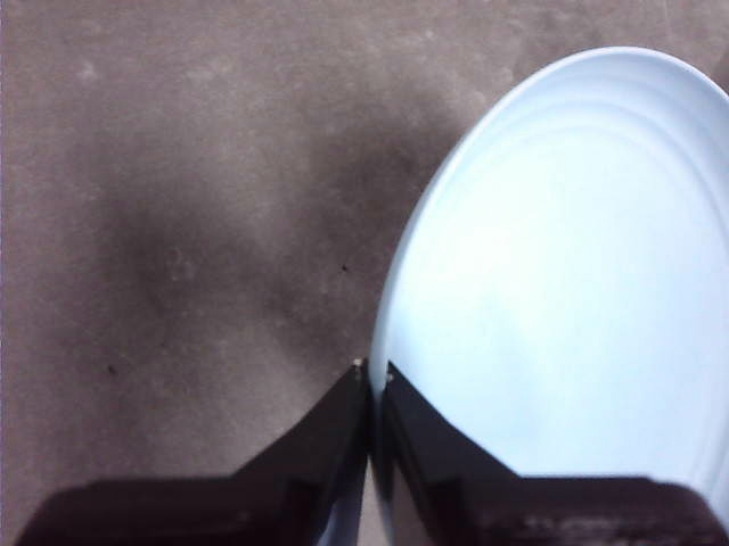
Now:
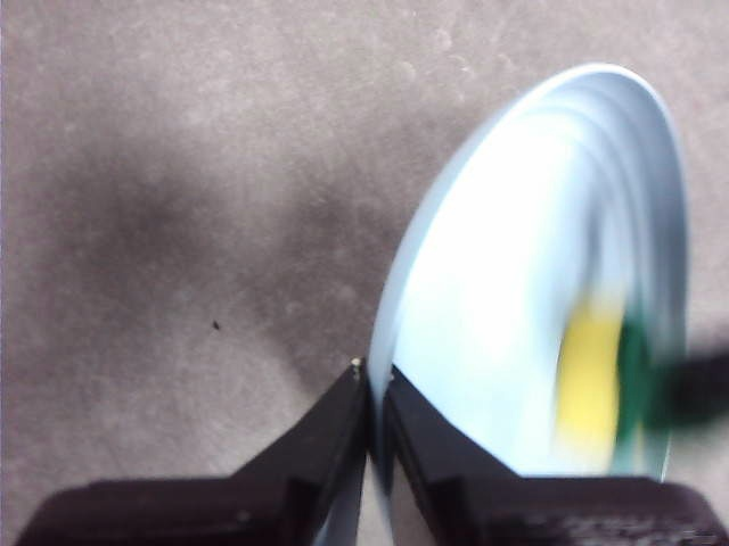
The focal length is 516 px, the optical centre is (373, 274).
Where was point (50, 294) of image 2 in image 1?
[243, 240]
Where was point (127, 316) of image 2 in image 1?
[290, 258]
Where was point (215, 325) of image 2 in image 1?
[347, 268]
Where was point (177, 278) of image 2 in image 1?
[322, 235]
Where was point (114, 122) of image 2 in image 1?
[281, 131]
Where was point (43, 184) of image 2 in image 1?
[238, 170]
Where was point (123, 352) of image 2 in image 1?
[288, 280]
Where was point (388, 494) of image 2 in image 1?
on the gripper
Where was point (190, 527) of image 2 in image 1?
on the gripper
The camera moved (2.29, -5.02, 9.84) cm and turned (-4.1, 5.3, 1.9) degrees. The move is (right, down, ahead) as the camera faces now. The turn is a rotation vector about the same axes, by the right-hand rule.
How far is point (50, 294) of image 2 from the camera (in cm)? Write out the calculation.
Same point in image 1: (243, 240)
Lens distortion: small
With the camera's turn undone = (243, 240) rotated by (4.1, -5.3, -1.9) degrees = (188, 206)
Shift in x = 188 - 50 = 138 px
Pixels from centre = 188 - 373 = -185 px
Depth = (focal length * move right - pixels from centre * move ahead) / shift = (516 * 2.29 - (-185) * 9.84) / 138 = (1181.64 - (-1820.4)) / 138 = 3002.04 / 138 = 21.8 cm
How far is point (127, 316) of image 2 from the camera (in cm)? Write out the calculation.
Same point in image 1: (290, 258)
Lens distortion: small
With the camera's turn undone = (290, 258) rotated by (4.1, -5.3, -1.9) degrees = (239, 224)
Shift in x = 239 - 127 = 112 px
Pixels from centre = 239 - 373 = -134 px
Depth = (focal length * move right - pixels from centre * move ahead) / shift = (516 * 2.29 - (-134) * 9.84) / 112 = (1181.64 - (-1318.56)) / 112 = 2500.2 / 112 = 22.3 cm
